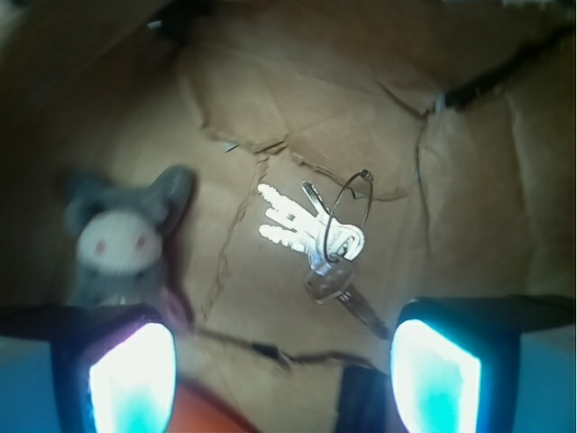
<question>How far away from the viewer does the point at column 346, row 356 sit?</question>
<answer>about 6 inches</answer>
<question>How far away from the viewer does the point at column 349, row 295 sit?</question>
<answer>about 6 inches</answer>
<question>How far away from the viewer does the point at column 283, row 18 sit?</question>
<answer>about 6 inches</answer>
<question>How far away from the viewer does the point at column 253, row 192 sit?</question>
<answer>about 6 inches</answer>
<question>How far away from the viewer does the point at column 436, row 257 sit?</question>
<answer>about 6 inches</answer>
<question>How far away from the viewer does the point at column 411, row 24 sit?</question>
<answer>about 5 inches</answer>
